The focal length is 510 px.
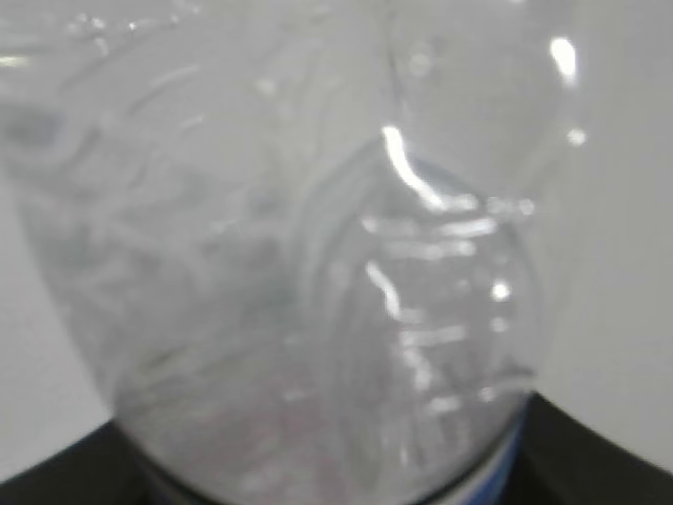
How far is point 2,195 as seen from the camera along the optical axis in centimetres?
22.2

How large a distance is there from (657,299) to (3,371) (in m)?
0.304

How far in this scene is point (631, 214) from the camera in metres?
0.269

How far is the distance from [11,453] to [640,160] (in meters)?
0.344

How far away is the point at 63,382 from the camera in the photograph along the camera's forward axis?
0.251m

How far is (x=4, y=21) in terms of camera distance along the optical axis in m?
0.236

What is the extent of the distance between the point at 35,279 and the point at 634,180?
299mm

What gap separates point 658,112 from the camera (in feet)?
0.915

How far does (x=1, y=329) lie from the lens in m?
0.225

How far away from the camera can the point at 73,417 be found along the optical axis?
0.852 feet

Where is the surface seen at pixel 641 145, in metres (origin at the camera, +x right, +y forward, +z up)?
(0.162, 0.279, 0.047)

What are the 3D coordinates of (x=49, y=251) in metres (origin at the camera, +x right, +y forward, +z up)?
(-0.120, 0.216, -0.008)

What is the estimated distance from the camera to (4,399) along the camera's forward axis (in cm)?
23.6

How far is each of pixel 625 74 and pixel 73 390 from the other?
34.1cm
